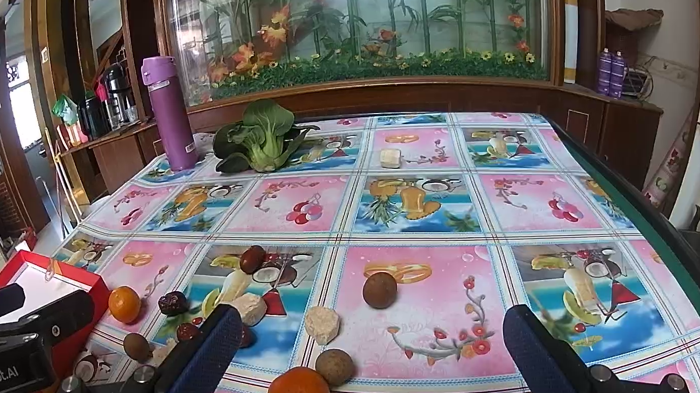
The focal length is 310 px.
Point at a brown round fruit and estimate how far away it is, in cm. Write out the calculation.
Position in the image: (380, 285)
Opposite edges: (379, 272), (379, 308)
Span in the image = 308 - 272 = 36 px
Physical span: about 2.6 cm
Depth = focal length * physical span / span in the image = 310 * 2.6 / 36 = 22.4 cm
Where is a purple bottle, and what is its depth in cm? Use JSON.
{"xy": [161, 77], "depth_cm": 40.8}
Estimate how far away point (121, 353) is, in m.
0.174
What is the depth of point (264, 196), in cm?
37.8
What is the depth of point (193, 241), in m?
0.302
